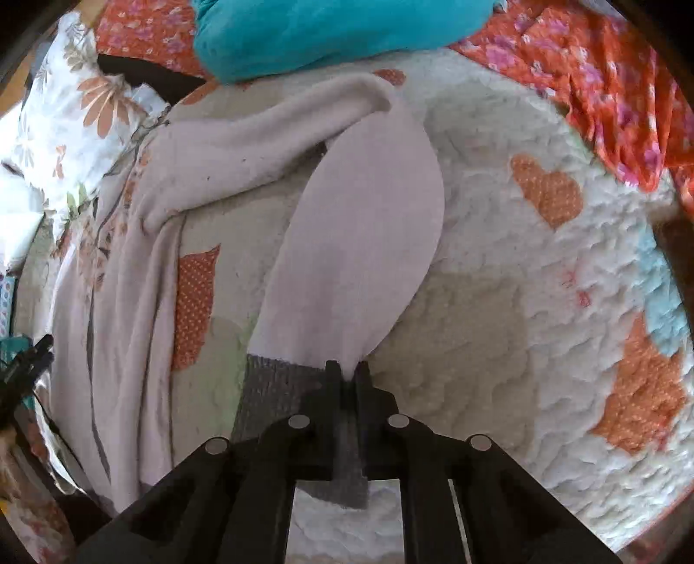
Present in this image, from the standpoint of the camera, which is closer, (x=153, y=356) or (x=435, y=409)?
(x=435, y=409)

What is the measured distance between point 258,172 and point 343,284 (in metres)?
0.110

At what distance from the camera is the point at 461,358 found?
122 millimetres

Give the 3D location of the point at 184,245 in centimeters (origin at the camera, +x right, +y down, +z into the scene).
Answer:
(-13.5, -4.4, 19.6)

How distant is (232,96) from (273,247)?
23.7 centimetres

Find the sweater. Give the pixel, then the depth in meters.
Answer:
(129,269), 0.177 meters

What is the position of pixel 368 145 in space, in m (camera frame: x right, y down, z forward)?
(0.015, -0.093, 0.145)

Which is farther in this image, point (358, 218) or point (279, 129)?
point (279, 129)

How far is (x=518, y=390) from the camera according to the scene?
0.108 meters

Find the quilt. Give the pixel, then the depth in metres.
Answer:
(498,282), 0.126 metres

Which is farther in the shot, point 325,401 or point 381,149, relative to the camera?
point 381,149

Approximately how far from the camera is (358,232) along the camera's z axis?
13.9cm

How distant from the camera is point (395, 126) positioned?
0.144m

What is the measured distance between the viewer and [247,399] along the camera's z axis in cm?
13.5

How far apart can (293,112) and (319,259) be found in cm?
11.9

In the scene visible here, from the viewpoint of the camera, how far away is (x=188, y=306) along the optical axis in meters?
0.177

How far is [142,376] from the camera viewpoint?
0.159m

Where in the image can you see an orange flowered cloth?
(607, 87)

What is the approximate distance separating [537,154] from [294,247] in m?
0.184

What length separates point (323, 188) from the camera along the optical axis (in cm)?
14.7

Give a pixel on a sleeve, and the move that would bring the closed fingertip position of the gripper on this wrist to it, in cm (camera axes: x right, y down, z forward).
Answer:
[359,226], offset (0.8, -7.5, 1.0)
